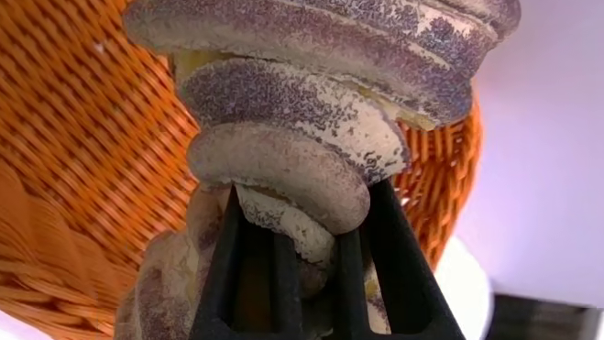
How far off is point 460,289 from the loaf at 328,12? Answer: They're about 15.8 inches apart.
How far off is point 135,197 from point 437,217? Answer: They're about 5.3 inches apart.
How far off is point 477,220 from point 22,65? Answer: They're about 12.2 inches apart.
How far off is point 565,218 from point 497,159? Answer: They're about 2.4 inches apart.
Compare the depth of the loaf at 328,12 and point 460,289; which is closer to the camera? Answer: The loaf at 328,12, I think.
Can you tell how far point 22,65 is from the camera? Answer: Close to 8.7 inches.
